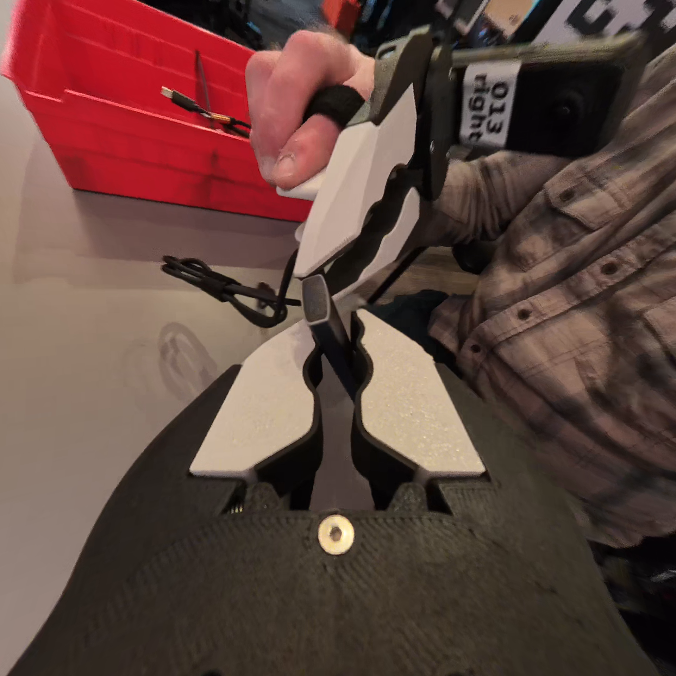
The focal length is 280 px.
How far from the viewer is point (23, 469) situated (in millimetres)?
191

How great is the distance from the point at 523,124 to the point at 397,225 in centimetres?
9.2

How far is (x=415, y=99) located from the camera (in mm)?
132

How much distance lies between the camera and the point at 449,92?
160mm

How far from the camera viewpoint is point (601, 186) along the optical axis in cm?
30.5

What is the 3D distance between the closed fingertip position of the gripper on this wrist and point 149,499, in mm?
103

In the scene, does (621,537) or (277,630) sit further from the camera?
(621,537)

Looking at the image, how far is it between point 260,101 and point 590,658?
20.6cm

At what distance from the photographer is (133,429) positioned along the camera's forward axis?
0.742ft

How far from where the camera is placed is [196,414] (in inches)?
2.99

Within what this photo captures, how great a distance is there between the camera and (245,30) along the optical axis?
2079mm

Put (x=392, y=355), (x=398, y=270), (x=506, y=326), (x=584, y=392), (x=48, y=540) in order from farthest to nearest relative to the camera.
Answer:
(x=398, y=270) → (x=506, y=326) → (x=584, y=392) → (x=48, y=540) → (x=392, y=355)

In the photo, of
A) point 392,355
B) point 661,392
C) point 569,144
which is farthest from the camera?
point 661,392

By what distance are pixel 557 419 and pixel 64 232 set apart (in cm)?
54.5

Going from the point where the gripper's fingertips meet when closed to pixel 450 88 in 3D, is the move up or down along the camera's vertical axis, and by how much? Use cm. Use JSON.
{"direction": "up", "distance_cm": 12.9}

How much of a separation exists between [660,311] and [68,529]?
500 millimetres

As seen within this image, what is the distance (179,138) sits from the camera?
0.888 ft

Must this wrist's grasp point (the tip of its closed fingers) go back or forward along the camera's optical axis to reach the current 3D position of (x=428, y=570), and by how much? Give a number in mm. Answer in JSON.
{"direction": "back", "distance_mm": 98}

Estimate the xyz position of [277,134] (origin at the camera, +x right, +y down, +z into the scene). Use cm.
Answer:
(-2.9, -9.8, 13.7)

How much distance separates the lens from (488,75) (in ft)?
0.50

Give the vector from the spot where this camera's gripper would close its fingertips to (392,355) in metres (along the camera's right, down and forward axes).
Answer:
(0.018, 0.017, -0.045)

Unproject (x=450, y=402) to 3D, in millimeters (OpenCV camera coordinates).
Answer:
(32, 18, 79)

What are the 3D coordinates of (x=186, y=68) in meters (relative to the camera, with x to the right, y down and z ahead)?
(-0.202, -0.358, 0.377)

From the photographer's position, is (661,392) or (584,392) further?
(584,392)

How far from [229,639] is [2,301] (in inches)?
12.85

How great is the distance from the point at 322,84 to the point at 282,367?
5.56 inches

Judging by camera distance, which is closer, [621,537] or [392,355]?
[392,355]
